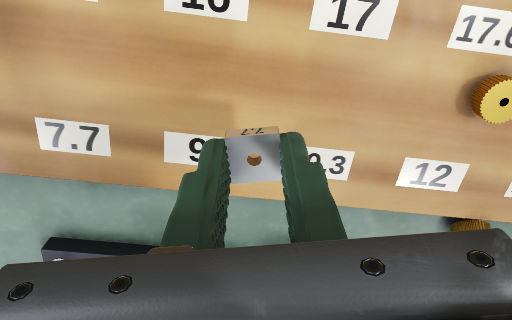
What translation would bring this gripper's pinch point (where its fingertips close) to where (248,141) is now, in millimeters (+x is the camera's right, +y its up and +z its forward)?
(-3, 5, -10)

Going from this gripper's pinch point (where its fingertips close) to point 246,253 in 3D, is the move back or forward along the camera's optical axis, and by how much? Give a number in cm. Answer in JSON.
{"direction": "back", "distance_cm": 8.8}

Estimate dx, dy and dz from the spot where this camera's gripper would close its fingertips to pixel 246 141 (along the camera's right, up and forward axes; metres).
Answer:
(-0.003, 0.005, -0.010)

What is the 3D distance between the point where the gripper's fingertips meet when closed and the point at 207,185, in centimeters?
4.5

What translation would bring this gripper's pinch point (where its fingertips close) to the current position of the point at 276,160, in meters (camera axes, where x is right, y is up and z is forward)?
(0.010, -0.003, -0.005)

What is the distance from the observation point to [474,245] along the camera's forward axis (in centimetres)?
7.1

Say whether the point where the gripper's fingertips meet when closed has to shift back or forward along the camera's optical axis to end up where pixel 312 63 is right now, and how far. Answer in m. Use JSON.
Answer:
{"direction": "forward", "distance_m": 0.036}

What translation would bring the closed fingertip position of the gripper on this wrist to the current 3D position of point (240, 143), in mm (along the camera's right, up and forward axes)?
(-6, 5, -9)

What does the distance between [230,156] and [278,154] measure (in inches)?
0.85

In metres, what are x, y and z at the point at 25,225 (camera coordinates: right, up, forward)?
(-0.176, -0.050, 0.269)

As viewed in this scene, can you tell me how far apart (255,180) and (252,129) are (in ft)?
0.079

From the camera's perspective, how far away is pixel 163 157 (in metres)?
0.228

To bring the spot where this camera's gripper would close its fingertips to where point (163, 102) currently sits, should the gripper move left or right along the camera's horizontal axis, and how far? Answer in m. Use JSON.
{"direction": "left", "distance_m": 0.055}

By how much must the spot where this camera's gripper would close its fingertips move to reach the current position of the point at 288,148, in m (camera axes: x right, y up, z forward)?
(0.014, 0.002, -0.020)

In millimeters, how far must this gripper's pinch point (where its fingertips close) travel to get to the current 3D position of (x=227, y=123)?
60

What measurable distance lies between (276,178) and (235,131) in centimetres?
2.9

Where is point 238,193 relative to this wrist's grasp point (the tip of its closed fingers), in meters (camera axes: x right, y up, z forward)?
(-0.011, -0.026, 0.079)

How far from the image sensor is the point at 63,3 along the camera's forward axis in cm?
18.4

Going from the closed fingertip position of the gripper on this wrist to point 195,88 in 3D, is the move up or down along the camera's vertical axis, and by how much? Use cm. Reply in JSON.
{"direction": "up", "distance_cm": 3.9}

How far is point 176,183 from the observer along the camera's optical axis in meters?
0.238
